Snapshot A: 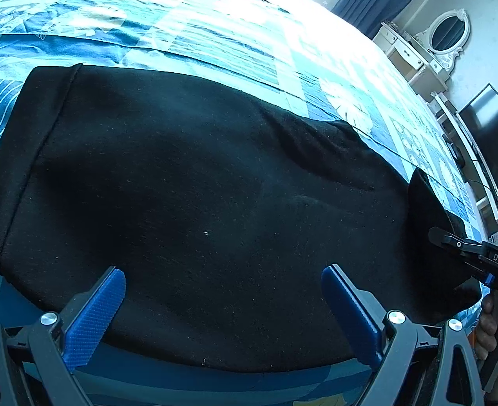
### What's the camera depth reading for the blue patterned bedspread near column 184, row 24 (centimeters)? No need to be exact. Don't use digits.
twenty-eight centimetres

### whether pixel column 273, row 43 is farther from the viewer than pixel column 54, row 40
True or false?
true

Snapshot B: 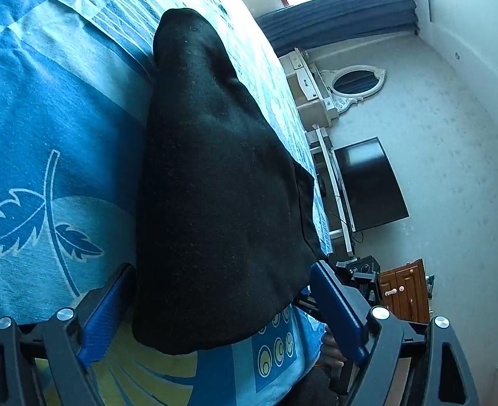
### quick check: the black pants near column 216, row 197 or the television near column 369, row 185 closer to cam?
the black pants

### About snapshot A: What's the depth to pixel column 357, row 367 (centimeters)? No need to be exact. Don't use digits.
fifteen centimetres

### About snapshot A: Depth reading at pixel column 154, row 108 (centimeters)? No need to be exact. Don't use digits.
fourteen centimetres

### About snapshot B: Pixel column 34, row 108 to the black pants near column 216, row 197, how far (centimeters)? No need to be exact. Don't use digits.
ten centimetres

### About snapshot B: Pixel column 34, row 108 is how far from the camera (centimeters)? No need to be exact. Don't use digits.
seven centimetres

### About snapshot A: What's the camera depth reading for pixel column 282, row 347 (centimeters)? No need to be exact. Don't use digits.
twelve centimetres

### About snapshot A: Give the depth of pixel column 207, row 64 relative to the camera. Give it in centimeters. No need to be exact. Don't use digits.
twenty-four centimetres

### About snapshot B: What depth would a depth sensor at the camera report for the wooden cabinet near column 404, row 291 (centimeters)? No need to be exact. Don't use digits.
one hundred thirty-nine centimetres

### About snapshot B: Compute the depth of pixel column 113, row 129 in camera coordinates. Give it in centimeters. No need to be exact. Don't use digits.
twelve centimetres

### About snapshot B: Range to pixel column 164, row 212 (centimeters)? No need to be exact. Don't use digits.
ten centimetres

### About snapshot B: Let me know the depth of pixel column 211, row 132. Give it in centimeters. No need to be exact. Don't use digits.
thirteen centimetres

